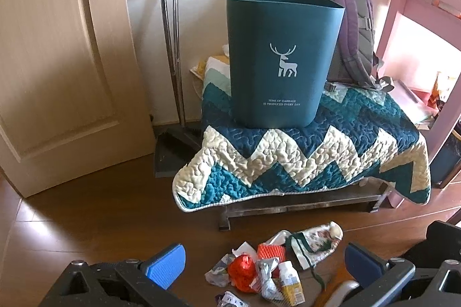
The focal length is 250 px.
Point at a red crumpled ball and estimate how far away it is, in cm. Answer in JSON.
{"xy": [241, 268], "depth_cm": 64.1}
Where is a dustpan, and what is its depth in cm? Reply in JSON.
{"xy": [174, 149], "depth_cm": 94.2}
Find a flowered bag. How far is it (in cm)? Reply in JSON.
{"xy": [314, 240], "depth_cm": 77.3}
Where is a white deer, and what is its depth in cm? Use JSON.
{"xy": [282, 64], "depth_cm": 41.6}
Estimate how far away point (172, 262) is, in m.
0.12
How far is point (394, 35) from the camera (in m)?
0.74
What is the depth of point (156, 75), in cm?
81.5
